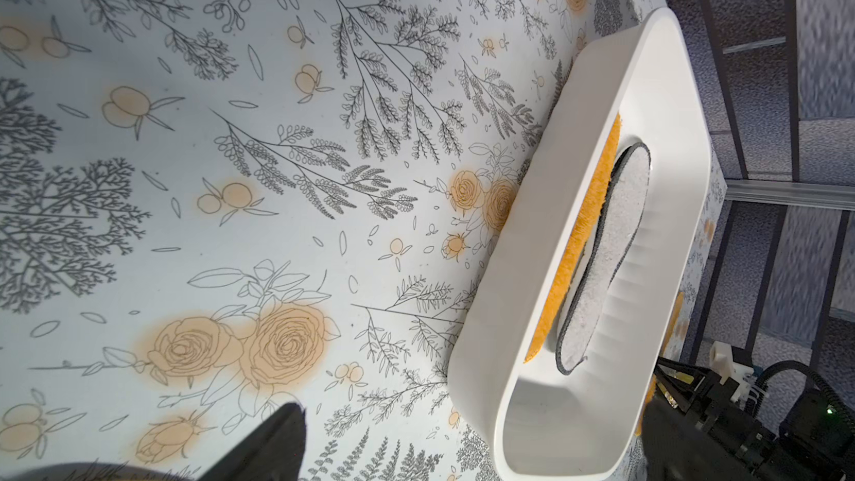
The grey insole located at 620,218 lies roughly 0.33 m from the fingertips.
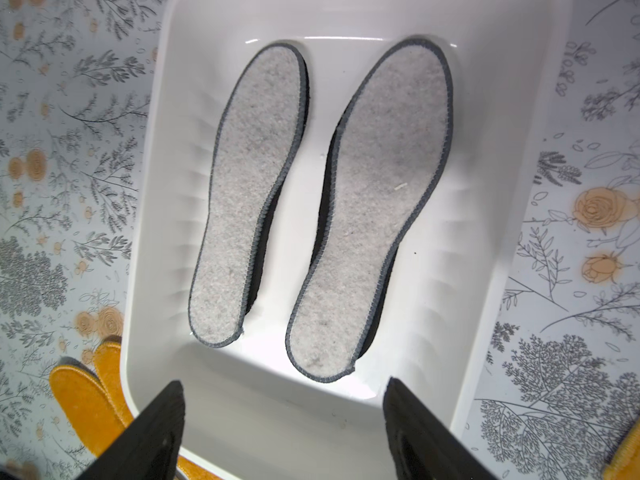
The grey felt insole located at 388,152 lies roughly 0.18 m from the fingertips.
